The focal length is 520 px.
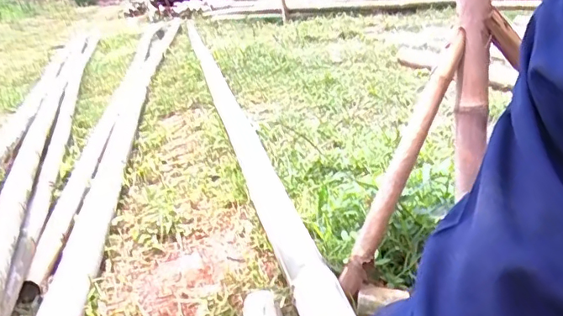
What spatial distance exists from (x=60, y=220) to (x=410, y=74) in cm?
141.7

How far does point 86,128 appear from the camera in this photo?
6.626ft

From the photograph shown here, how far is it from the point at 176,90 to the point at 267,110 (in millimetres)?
590

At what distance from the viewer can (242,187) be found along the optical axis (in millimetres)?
1315

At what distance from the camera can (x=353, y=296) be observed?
0.901 meters

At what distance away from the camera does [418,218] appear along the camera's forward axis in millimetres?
979

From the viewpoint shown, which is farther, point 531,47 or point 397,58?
point 397,58

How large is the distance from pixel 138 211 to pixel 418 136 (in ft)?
2.549

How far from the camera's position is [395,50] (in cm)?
241.4

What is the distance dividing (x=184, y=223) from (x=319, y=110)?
2.412 ft

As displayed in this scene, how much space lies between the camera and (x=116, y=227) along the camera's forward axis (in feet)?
4.156

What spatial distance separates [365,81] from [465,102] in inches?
45.19

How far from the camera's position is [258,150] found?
155.4cm

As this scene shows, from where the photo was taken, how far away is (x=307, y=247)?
0.956 meters

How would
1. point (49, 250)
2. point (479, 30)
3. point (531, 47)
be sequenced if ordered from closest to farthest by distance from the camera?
point (531, 47) → point (479, 30) → point (49, 250)

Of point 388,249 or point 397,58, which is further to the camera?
point 397,58

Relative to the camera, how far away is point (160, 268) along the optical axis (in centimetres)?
109.1

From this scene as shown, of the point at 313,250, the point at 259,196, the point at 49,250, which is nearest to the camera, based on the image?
the point at 313,250

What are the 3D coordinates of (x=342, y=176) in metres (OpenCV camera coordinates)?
(0.153, 0.048, 1.313)

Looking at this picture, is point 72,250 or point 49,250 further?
point 72,250

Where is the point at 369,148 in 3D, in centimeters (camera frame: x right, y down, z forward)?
(24.5, -2.7, 145.6)

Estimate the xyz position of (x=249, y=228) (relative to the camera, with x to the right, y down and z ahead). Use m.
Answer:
(-0.072, 0.156, 1.163)

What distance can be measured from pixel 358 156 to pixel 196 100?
0.888m
